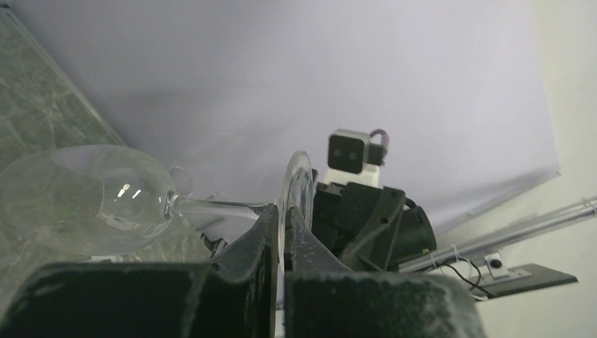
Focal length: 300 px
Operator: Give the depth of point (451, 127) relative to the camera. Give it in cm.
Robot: That's 69.7 cm.
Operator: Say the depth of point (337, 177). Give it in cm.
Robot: Depth: 34.0 cm.
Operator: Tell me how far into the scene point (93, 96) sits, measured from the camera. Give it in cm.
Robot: Depth: 68.1 cm.
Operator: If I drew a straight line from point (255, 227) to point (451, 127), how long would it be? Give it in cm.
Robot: ~70.6 cm
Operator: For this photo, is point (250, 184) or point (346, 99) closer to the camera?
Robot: Point (346, 99) is closest.
